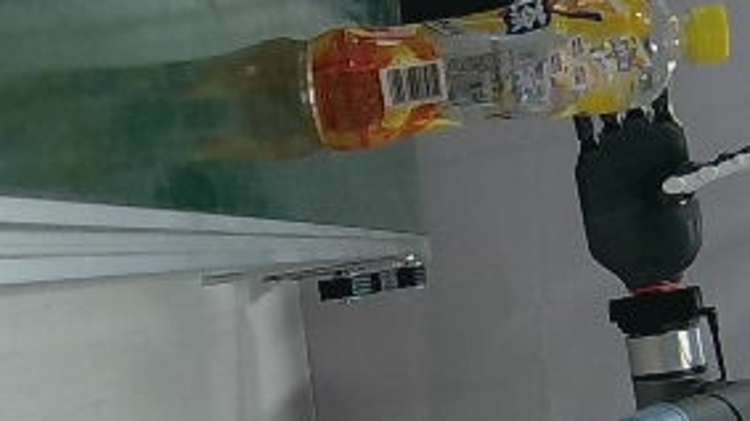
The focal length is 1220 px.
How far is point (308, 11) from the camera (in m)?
0.682
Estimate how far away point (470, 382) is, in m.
1.555
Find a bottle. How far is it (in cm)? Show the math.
Location: (594, 51)
Opposite edges: (508, 9), (525, 114)
Size in pixels = sqrt((525 - 508)**2 + (114 - 9)**2) = 106 px
Real size ~ 5.9 cm
Distance from the camera = focal length * real size / size in pixels = 1220 * 5.9 / 106 = 67.9 cm
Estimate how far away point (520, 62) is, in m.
0.690
